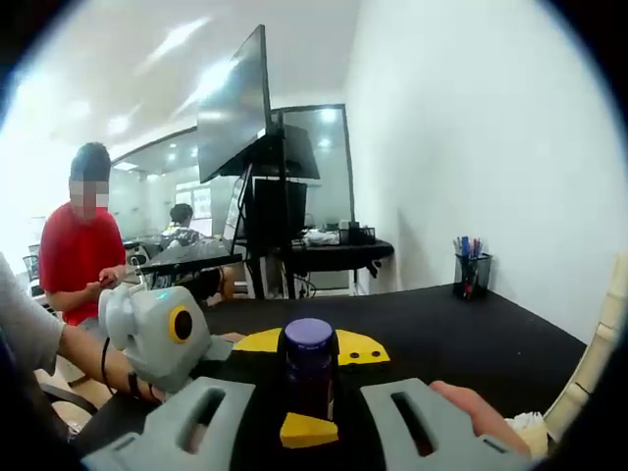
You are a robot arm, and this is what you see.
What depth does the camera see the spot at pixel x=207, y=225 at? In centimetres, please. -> Around 191.6 cm.
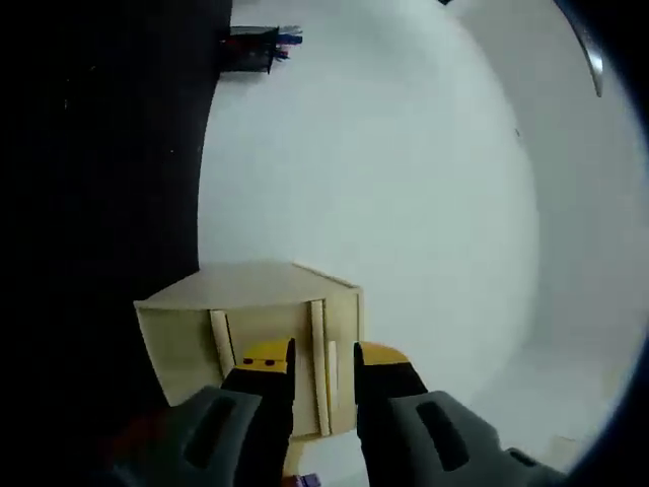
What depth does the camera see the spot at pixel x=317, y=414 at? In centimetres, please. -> Around 12.5 cm.
